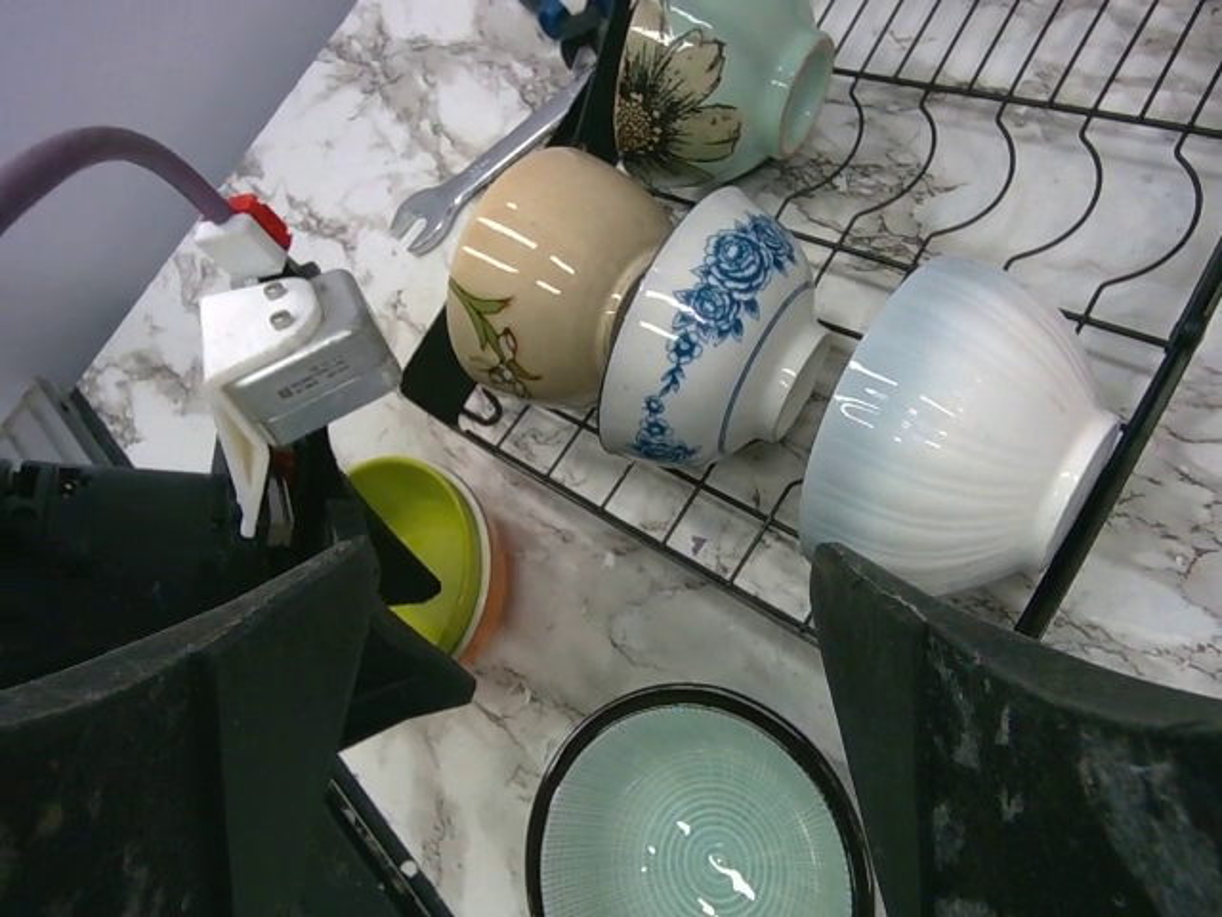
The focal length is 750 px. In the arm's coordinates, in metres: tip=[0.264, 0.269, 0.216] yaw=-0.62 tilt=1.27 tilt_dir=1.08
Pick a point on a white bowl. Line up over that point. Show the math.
White bowl: at (965, 440)
Spot straight below the gripper: (790, 663)
Error right in the image ≈ 0.076 m
Error up in the image ≈ 0.045 m
Image right, in the arm's axes = (cos(yaw), sin(yaw)) = (cos(-0.62), sin(-0.62)) = (0.814, -0.581)
Image up, in the arm's axes = (-sin(yaw), cos(yaw)) = (0.581, 0.814)
Move = error right · image right + error up · image up = 0.076 · (0.814, -0.581) + 0.045 · (0.581, 0.814) = (0.088, -0.008) m
Target = tip + move = (0.264, 0.269) + (0.088, -0.008) = (0.352, 0.261) m
Distance to move = √(0.088² + (-0.008)²) = 0.088 m
Lined up before the move (within 0.02 m)? 0.088 ≥ 0.02, so no
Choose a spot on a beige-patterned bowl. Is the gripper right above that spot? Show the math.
Beige-patterned bowl: at (562, 234)
Spot straight below the gripper: (790, 663)
Error right in the image ≈ -0.050 m
Error up in the image ≈ 0.152 m
Image right, in the arm's axes = (cos(yaw), sin(yaw)) = (cos(-0.62), sin(-0.62)) = (0.814, -0.581)
Image up, in the arm's axes = (-sin(yaw), cos(yaw)) = (0.581, 0.814)
Move = error right · image right + error up · image up = -0.050 · (0.814, -0.581) + 0.152 · (0.581, 0.814) = (0.048, 0.153) m
Target = tip + move = (0.264, 0.269) + (0.048, 0.153) = (0.312, 0.422) m
Distance to move = √(0.048² + 0.153²) = 0.160 m
Lined up (within 0.02 m)? 0.160 ≥ 0.02, so no
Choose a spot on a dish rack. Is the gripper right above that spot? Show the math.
Dish rack: at (969, 109)
Spot straight below the gripper: (790, 663)
Error right in the image ≈ 0.114 m
Error up in the image ≈ 0.255 m
Image right, in the arm's axes = (cos(yaw), sin(yaw)) = (cos(-0.62), sin(-0.62)) = (0.814, -0.581)
Image up, in the arm's axes = (-sin(yaw), cos(yaw)) = (0.581, 0.814)
Move = error right · image right + error up · image up = 0.114 · (0.814, -0.581) + 0.255 · (0.581, 0.814) = (0.241, 0.141) m
Target = tip + move = (0.264, 0.269) + (0.241, 0.141) = (0.505, 0.410) m
Distance to move = √(0.241² + 0.141²) = 0.279 m
Lined up (within 0.02 m)? 0.279 ≥ 0.02, so no
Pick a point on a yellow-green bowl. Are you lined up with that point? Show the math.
Yellow-green bowl: at (413, 497)
Spot straight below the gripper: (790, 663)
Error right in the image ≈ -0.168 m
Error up in the image ≈ 0.084 m
Image right, in the arm's axes = (cos(yaw), sin(yaw)) = (cos(-0.62), sin(-0.62)) = (0.814, -0.581)
Image up, in the arm's axes = (-sin(yaw), cos(yaw)) = (0.581, 0.814)
Move = error right · image right + error up · image up = -0.168 · (0.814, -0.581) + 0.084 · (0.581, 0.814) = (-0.088, 0.166) m
Target = tip + move = (0.264, 0.269) + (-0.088, 0.166) = (0.176, 0.435) m
Distance to move = √((-0.088)² + 0.166²) = 0.188 m
Lined up (within 0.02 m)? 0.188 ≥ 0.02, so no
